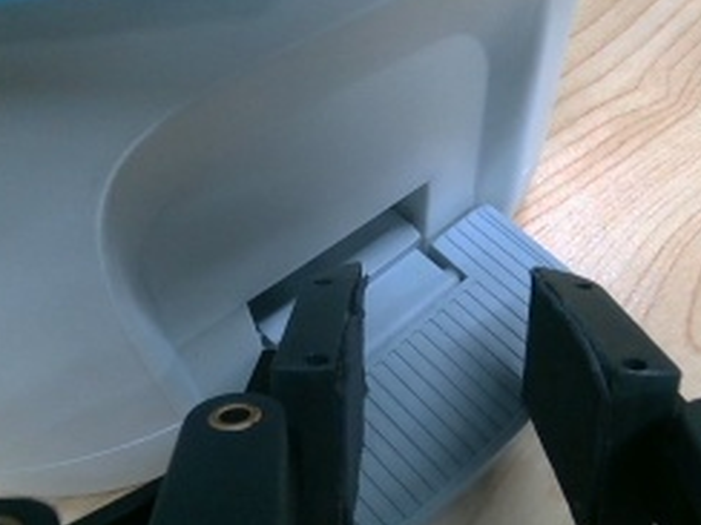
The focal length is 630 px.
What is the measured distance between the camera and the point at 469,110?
0.364 ft

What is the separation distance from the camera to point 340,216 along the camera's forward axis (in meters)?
0.091

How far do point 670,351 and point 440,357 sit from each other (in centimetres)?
5.6

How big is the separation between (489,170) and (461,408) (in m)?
0.043

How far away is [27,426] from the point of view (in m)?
0.075

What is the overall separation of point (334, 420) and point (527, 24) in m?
0.069

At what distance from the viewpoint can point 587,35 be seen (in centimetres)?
20.0

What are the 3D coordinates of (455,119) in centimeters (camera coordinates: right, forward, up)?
(1.9, 10.9, 2.5)

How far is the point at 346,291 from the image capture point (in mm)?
91

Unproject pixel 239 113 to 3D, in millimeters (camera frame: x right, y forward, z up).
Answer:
(-12, 70, 16)

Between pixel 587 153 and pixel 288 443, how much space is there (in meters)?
0.130

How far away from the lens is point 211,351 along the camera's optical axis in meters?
0.087

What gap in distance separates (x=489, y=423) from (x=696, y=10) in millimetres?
181

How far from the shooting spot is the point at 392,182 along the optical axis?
0.099 meters

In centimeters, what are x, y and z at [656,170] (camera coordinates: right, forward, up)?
(7.9, 15.8, 2.4)

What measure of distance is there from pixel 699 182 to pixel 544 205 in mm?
41

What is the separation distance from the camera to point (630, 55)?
191 mm

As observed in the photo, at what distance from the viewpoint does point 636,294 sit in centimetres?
13.4

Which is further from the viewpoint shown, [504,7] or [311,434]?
[504,7]

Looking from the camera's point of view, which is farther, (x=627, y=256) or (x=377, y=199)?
(x=627, y=256)

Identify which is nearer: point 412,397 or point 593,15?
point 412,397

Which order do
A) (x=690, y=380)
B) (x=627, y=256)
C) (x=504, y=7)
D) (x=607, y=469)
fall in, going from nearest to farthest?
(x=607, y=469) < (x=504, y=7) < (x=690, y=380) < (x=627, y=256)

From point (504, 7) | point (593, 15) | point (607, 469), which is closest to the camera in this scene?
point (607, 469)
